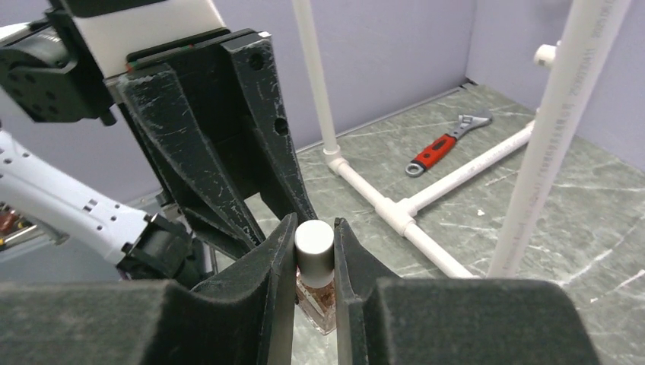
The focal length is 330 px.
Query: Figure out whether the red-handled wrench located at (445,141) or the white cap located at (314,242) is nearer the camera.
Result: The white cap.
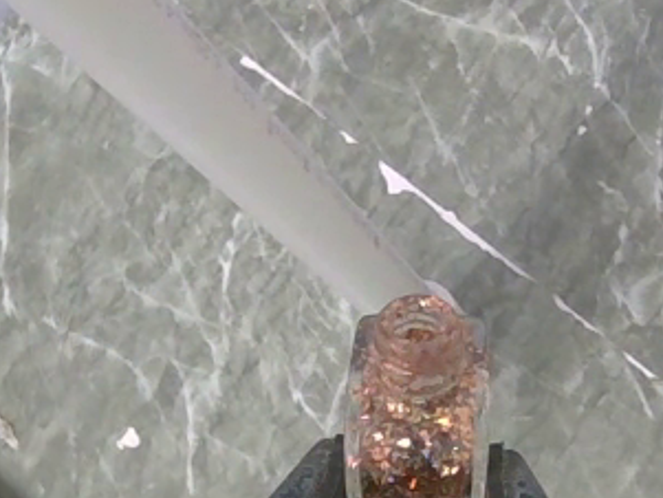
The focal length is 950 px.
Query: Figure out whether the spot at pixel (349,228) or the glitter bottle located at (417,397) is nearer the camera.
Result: The glitter bottle located at (417,397).
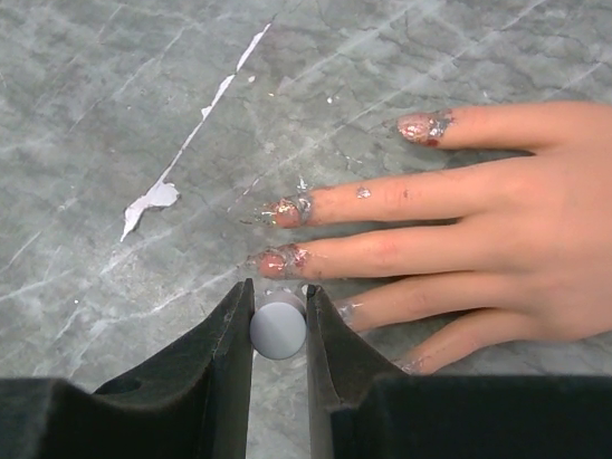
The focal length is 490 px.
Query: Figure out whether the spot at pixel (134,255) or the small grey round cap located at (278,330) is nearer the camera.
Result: The small grey round cap located at (278,330).
